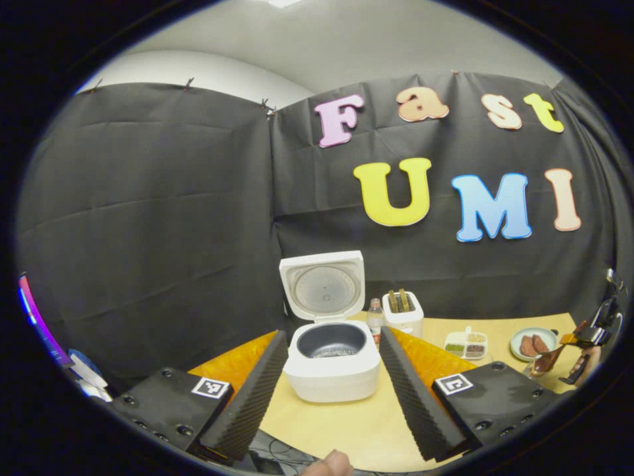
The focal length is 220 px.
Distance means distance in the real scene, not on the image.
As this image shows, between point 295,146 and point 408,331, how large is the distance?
4.051 ft

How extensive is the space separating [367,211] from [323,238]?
0.295 metres

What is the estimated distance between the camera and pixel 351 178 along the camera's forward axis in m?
1.006

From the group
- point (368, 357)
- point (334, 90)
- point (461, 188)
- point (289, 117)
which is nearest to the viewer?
point (368, 357)

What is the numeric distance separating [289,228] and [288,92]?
2291mm

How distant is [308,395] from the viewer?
0.401 meters

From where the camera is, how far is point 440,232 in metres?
0.811

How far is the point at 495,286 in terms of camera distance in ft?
2.239

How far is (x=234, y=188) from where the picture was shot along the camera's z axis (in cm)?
104.7

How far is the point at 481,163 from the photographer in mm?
628

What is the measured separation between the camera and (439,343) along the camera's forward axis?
1.942 ft

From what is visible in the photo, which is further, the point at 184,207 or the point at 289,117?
the point at 289,117

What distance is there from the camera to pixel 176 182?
76.7cm

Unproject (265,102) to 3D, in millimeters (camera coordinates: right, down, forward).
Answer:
(-414, -1168, 1268)

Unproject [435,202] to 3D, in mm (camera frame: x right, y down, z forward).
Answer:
(510, -177, 799)

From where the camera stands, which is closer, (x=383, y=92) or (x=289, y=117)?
(x=383, y=92)

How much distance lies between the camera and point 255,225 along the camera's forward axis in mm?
1150

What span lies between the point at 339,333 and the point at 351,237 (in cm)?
55.5

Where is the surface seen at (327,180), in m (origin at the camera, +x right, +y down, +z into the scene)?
(0.055, -0.348, 1.079)

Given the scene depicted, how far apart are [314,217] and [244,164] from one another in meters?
0.544

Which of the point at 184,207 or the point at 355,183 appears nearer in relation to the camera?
the point at 184,207

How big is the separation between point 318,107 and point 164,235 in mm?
1168

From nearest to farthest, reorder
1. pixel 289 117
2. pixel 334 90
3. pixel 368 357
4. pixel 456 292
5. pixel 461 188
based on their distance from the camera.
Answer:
pixel 368 357 → pixel 461 188 → pixel 456 292 → pixel 334 90 → pixel 289 117
